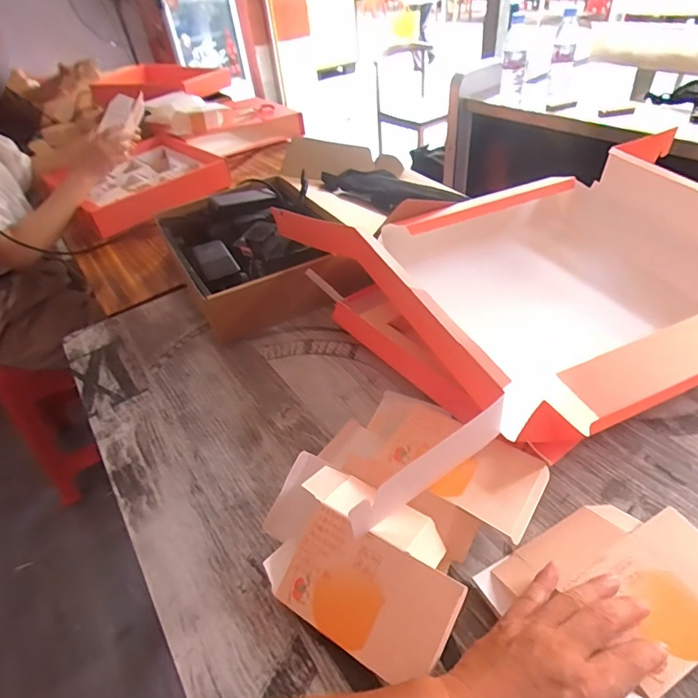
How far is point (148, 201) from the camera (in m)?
1.112
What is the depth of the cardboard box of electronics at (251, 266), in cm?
80.3
